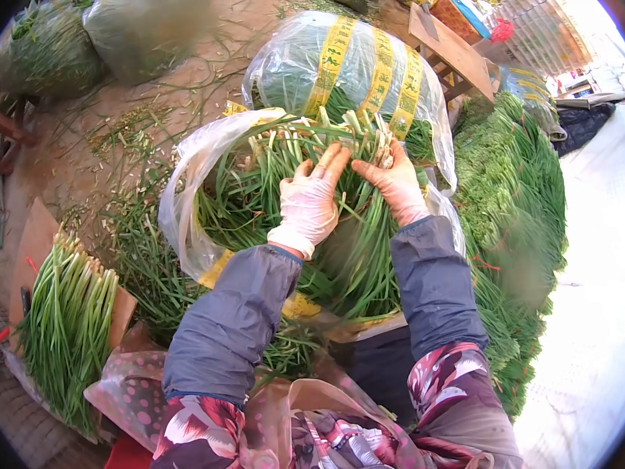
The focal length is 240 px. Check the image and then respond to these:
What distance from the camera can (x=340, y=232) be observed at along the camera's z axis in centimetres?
36.2

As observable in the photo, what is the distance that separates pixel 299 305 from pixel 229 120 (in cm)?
35.1

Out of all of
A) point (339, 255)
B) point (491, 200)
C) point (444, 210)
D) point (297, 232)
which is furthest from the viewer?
point (491, 200)

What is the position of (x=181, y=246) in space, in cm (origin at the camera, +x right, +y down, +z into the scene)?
(-24.0, 2.3, 39.4)

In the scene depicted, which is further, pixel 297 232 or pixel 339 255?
pixel 339 255

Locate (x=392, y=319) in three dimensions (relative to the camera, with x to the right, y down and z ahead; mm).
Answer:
(162, 173, 448)

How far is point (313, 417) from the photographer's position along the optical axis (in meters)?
0.240

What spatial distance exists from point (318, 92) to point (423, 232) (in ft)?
1.377

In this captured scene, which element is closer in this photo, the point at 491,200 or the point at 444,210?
the point at 444,210

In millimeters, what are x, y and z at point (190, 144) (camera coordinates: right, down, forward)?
(-206, -152, 348)

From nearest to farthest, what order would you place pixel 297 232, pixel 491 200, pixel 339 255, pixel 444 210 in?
pixel 297 232 → pixel 339 255 → pixel 444 210 → pixel 491 200

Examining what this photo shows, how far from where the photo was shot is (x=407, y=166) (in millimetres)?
307

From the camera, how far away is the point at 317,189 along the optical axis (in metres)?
0.307

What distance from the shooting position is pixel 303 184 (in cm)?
31.8

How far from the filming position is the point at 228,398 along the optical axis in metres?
0.185

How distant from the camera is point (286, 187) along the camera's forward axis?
0.333 m

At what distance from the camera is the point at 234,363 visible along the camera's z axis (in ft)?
0.703

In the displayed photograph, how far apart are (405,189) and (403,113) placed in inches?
15.14

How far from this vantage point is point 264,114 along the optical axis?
1.236 feet

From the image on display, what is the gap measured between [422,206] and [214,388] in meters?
0.324

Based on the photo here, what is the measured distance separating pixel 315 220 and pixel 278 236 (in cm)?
5.1

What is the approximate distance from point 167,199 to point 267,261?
24.5 cm

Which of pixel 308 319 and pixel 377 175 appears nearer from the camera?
pixel 377 175
